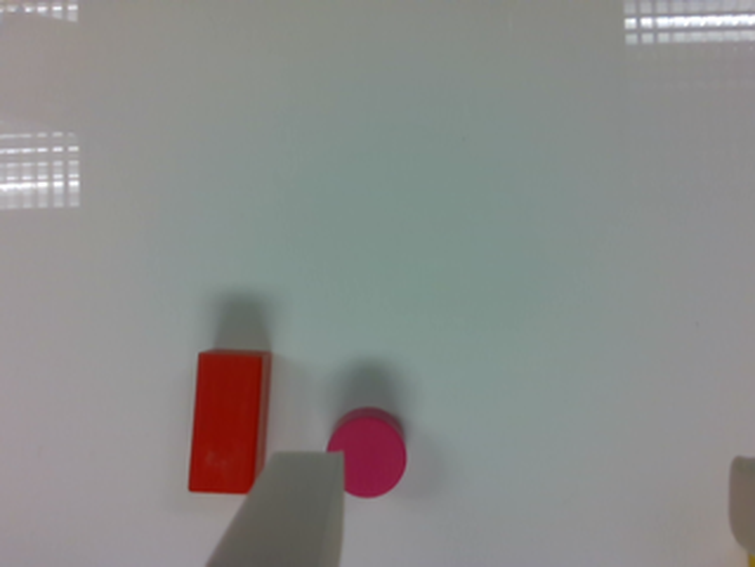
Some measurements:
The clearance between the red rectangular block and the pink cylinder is 29 millimetres.
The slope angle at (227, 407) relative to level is 1 degree.
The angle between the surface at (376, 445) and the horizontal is 2 degrees.
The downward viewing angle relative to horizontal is 88 degrees.
